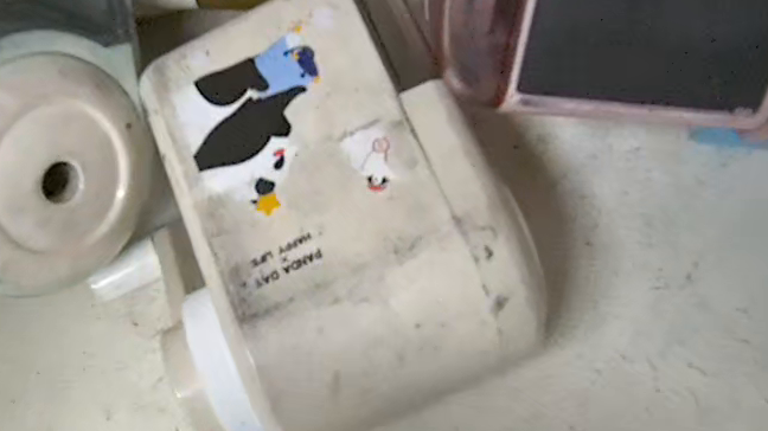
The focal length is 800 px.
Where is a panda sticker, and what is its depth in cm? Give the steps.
Location: (247, 132)
Endpoints: (224, 192), (266, 47)
Apparent span = sqrt((266 - 224)^2 + (192 - 47)^2) = 151 px
Actual span ≈ 2.8 cm
Distance from the camera = focal length * actual span / apparent span = 800 * 2.8 / 151 = 14.8 cm
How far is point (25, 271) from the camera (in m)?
0.16
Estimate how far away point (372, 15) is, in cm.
15.6
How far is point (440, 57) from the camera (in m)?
0.16
